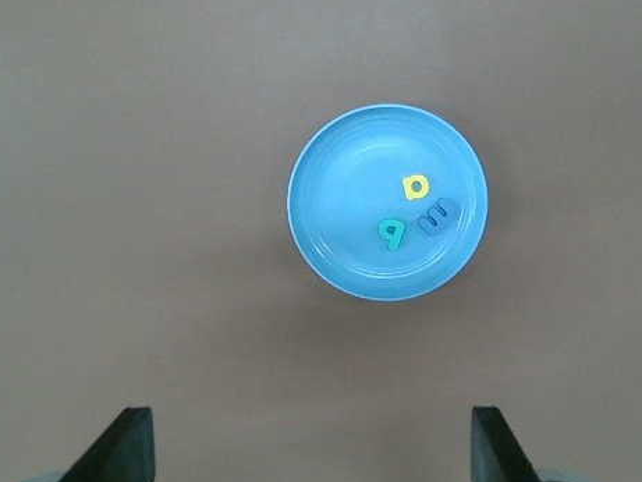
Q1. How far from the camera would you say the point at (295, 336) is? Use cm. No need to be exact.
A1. The distance from the camera to the point at (295, 336) is 59 cm.

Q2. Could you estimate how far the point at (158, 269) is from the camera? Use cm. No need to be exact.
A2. The distance from the camera to the point at (158, 269) is 58 cm.

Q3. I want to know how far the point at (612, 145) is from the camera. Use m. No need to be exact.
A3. In camera coordinates, the point at (612, 145) has a depth of 0.52 m.

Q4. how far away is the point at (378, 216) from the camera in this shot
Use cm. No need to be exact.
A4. The camera sees the point at (378, 216) at a depth of 55 cm.

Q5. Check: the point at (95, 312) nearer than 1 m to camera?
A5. Yes

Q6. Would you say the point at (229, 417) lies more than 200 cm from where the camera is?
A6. No

